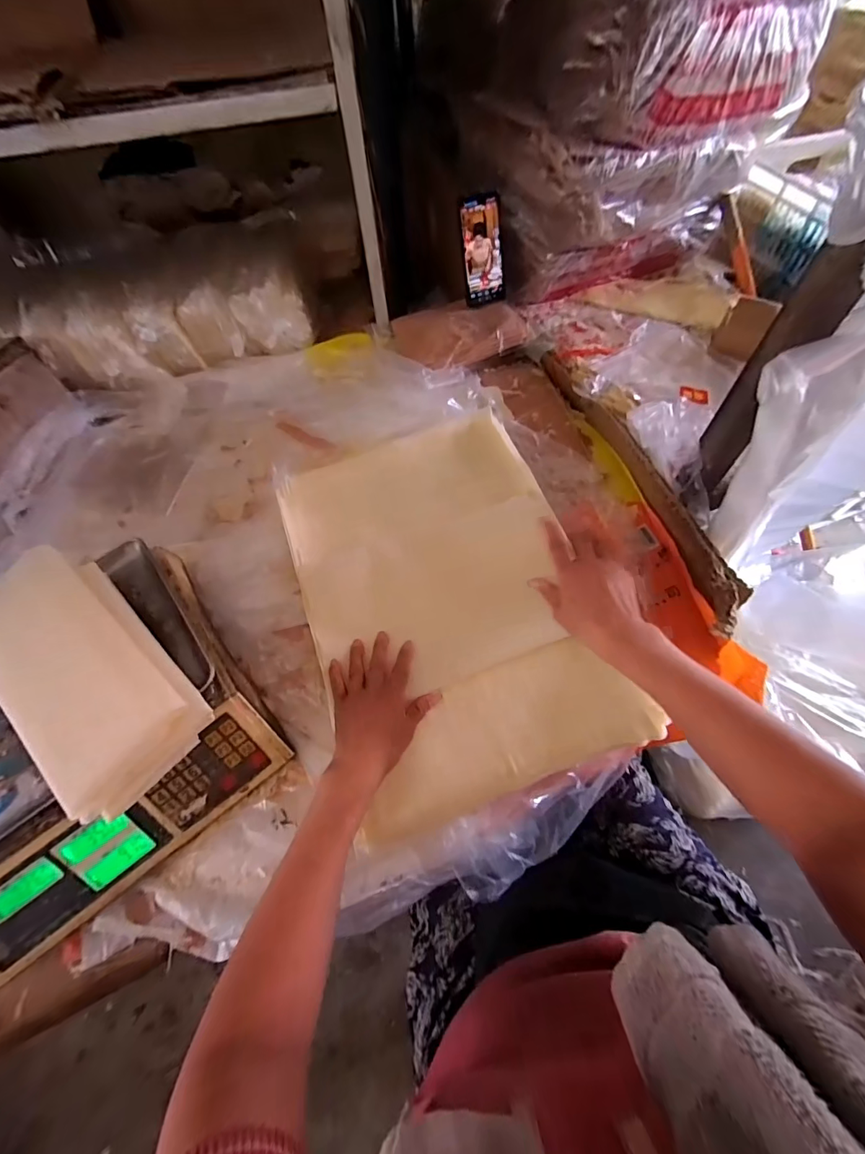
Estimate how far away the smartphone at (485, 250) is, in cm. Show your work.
Opposite edges: (478, 195), (485, 304)
Physical span parallel to the image plane ≈ 19.6 cm
Span in pixels = √((485 - 478)² + (304 - 195)²) = 109 px
Focal length ≈ 430 px
Distance from the camera = focal length · physical span / span in pixels = 430 · 19.6 / 109 = 77.3 cm
